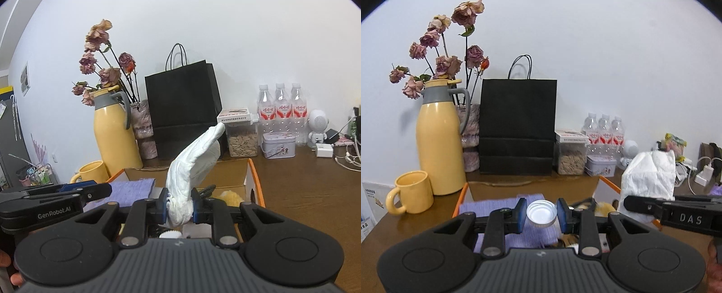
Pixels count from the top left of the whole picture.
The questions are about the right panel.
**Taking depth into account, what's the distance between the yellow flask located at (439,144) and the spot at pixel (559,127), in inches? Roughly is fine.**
Just about 18 in.

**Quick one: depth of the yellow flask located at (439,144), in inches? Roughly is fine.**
Maybe 15 in.

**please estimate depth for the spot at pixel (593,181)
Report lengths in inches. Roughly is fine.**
Roughly 16 in from the viewpoint.

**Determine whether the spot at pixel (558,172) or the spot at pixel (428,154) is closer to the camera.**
The spot at pixel (428,154), it seems.

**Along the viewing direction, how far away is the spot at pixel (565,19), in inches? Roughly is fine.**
Maybe 20 in.

